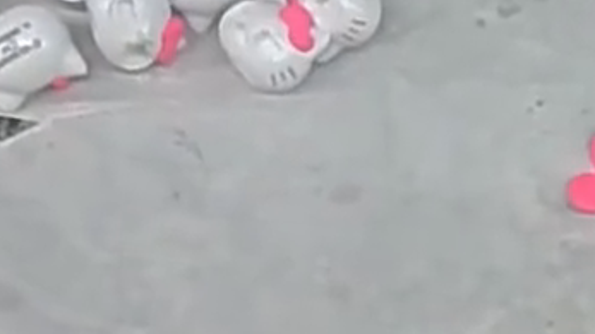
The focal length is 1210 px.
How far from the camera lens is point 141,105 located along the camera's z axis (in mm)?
318

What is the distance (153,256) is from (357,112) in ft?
0.21

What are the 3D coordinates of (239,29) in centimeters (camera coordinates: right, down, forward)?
(-1.4, -3.4, 30.5)

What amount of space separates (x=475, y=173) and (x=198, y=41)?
82 mm

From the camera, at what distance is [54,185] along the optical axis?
31.2 cm

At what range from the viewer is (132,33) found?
1.013 feet

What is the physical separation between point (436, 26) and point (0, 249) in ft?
0.41

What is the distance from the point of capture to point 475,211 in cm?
29.9

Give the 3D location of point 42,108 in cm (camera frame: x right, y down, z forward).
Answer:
(-6.6, -1.5, 32.0)

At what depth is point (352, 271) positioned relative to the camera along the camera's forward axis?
293 mm

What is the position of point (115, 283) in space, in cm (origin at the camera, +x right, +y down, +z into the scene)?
(-4.5, 2.9, 30.1)

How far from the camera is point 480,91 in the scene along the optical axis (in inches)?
12.11

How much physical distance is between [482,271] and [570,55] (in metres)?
0.06

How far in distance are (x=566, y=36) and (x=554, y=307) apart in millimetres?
72

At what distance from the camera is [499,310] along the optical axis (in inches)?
11.46

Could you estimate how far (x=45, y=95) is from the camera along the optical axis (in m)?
0.32

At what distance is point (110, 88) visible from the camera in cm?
32.2
